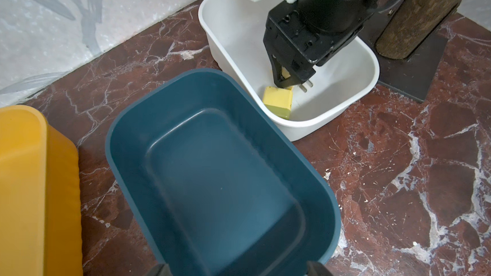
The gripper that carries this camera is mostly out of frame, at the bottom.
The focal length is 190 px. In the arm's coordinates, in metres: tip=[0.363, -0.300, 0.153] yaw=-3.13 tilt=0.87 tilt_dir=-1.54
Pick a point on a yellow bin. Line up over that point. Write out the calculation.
Yellow bin: at (22, 200)
Going straight down, the gripper lands at: (240, 259)
Gap right in the picture: about -0.286 m
Gap up in the picture: about 0.068 m
Picture right, in the arm's axes = (cos(yaw), sin(yaw)) = (cos(-3.13), sin(-3.13)) = (-1.000, -0.012)
Picture up, in the arm's axes = (-sin(yaw), cos(yaw)) = (0.012, -1.000)
Move = gap right * picture right + gap up * picture up = -0.286 * (-1.000, -0.012) + 0.068 * (0.012, -1.000) = (0.287, -0.065) m
Goal = tip + move = (0.363, -0.300) + (0.287, -0.065) = (0.650, -0.365) m
Distance to move = sqrt(0.287^2 + (-0.065)^2) = 0.294 m
Already lined up (within 0.02 m)? 0.294 >= 0.02, so no
